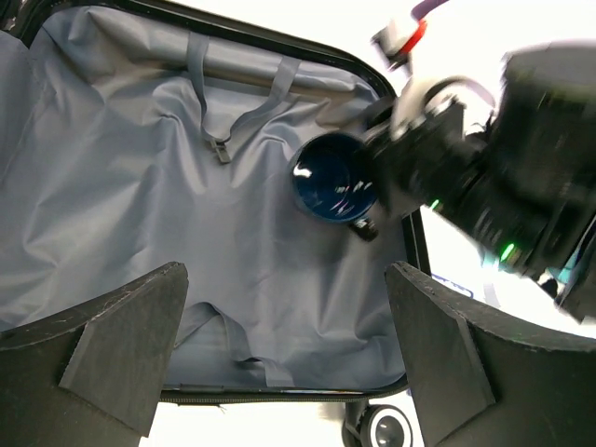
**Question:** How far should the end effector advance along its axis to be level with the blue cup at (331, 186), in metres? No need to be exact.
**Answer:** Approx. 0.19 metres.

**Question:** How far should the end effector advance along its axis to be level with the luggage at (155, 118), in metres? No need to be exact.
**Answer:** Approx. 0.31 metres.

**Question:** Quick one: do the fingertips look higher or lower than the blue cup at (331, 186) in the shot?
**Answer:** Lower.

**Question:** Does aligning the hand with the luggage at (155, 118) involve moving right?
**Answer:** No.

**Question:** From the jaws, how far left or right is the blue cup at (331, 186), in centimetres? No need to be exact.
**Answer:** Right by 4 centimetres.

